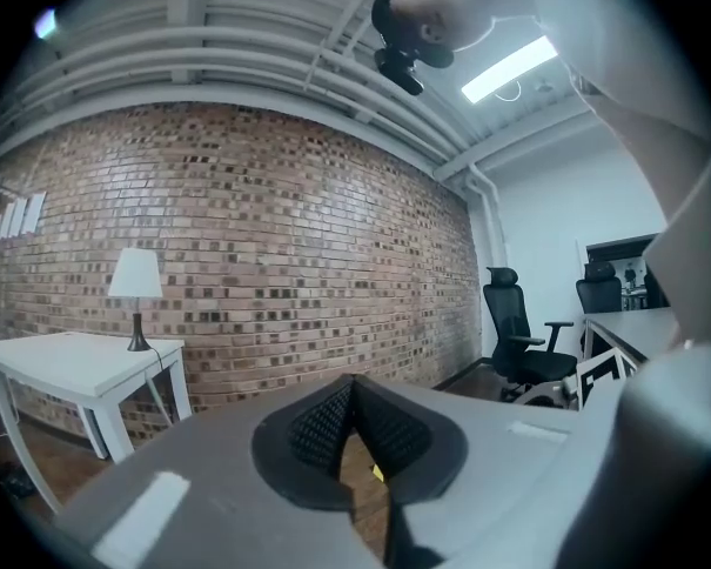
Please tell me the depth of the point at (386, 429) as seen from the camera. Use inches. It's roughly 3 in from the lens.
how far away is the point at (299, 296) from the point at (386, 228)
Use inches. It comes to 34 in.
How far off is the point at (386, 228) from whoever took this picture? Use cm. 136 cm, roughly.
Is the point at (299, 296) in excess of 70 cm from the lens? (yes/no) Yes
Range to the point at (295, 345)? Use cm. Around 91 cm.
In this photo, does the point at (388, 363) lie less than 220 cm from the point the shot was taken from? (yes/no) Yes
